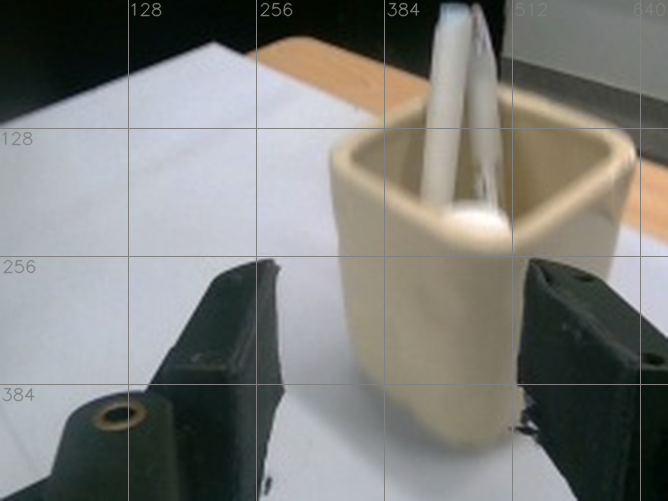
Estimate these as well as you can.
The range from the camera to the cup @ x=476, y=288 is 17.6 cm.
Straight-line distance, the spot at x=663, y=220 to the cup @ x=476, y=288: 24.8 cm.
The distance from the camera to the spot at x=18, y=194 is 41.4 cm.
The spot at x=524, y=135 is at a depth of 22.8 cm.
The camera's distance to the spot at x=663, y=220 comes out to 36.6 cm.
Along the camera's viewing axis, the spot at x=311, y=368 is 27.7 cm out.
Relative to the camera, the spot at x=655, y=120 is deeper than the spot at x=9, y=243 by 124.9 cm.
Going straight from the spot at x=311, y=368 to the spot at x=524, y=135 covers 13.4 cm.
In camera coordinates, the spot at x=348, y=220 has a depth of 21.1 cm.
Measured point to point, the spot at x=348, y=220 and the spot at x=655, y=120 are 167.6 cm apart.
